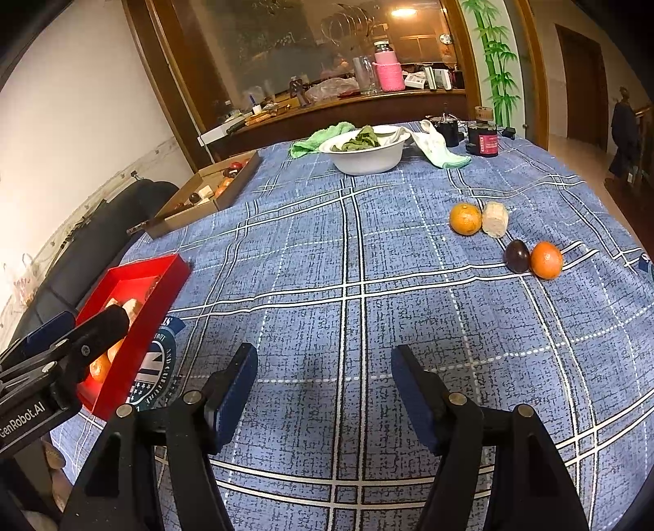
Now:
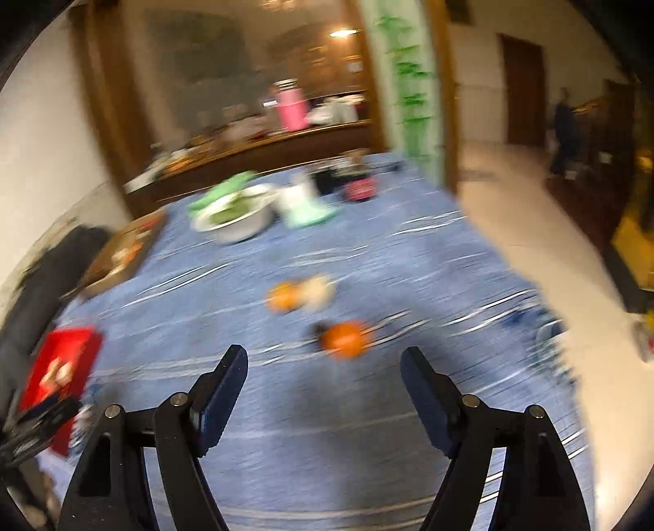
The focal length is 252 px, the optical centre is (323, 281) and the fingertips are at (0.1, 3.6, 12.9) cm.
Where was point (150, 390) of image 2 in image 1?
[280, 321]
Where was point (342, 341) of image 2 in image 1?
[550, 258]
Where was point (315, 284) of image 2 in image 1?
[500, 209]
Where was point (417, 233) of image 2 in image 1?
[557, 186]
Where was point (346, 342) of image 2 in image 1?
[554, 258]
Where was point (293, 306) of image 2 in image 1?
[476, 228]
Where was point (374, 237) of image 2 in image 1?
[519, 185]
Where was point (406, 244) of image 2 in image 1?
[552, 193]
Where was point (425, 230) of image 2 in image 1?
[562, 186]
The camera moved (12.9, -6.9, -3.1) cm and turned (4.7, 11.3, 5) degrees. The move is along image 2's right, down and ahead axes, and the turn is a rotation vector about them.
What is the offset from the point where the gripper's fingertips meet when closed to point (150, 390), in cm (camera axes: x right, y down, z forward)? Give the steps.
In image 1: (280, 321)
Lens distortion: too large to triangulate
Depth by eye ~ 21.9 cm
Right of the camera ~ -19.9 cm
Down from the camera ~ 12.6 cm
Offset = (right, down, depth) - fingertips = (-19.9, 12.6, 21.9) - (0.1, 3.6, 12.9) = (-20.0, 9.0, 9.0) cm
Between the fingers? no
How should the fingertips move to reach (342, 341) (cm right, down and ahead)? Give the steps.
In image 1: (550, 258)
Lens distortion: too large to triangulate
Depth by eye ~ 20.2 cm
Right of the camera = (x - centre x) * depth / focal length = (342 - 323) * 20.2 / 252 = 1.5 cm
Down from the camera = (y - centre y) * depth / focal length = (341 - 281) * 20.2 / 252 = 4.8 cm
Offset = (right, down, depth) - fingertips = (1.5, 4.8, 20.2) - (0.1, 3.6, 12.9) = (1.4, 1.2, 7.3) cm
Between the fingers? no
